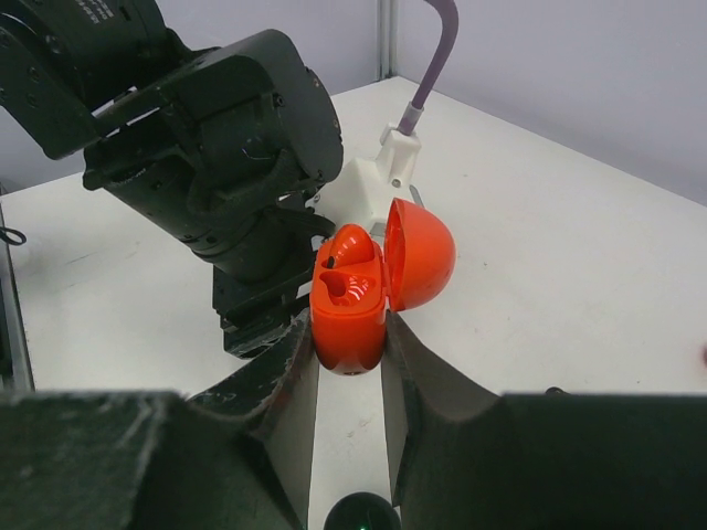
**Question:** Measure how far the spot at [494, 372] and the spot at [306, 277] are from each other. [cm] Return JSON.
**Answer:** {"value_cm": 18.4}

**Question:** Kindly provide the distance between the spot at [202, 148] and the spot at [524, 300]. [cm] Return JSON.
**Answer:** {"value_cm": 32.8}

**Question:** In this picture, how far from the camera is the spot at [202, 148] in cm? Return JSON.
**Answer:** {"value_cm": 19.3}

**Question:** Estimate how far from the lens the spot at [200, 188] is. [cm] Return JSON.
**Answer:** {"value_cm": 20.6}

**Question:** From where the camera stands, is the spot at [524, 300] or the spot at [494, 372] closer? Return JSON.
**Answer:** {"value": "spot at [494, 372]"}

